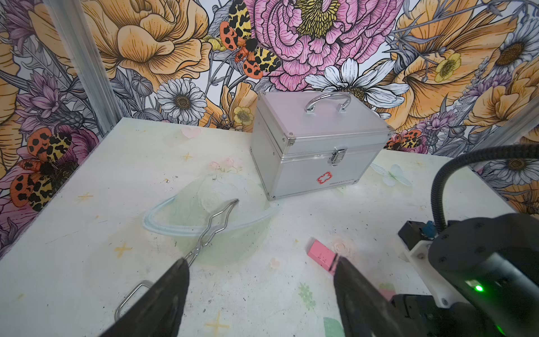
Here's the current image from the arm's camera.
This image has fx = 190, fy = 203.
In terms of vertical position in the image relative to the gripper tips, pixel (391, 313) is further down.
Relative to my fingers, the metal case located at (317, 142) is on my right.
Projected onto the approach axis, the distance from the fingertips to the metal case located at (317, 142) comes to 249 mm.
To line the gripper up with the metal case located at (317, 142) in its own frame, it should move 99 mm right and 31 mm down.
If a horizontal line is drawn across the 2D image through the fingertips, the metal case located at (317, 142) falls above it.
